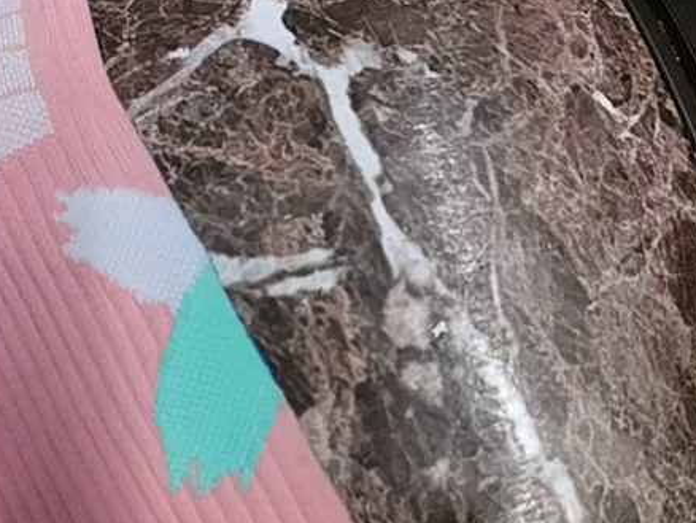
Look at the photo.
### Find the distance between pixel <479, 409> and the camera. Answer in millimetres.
113 mm

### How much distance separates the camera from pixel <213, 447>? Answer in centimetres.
10.4 cm

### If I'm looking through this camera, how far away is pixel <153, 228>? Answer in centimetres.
11.5 cm

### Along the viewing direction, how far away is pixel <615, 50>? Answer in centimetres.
14.1 cm

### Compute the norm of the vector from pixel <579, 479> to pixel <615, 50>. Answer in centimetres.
11.9 cm

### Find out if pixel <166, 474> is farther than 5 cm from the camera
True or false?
true

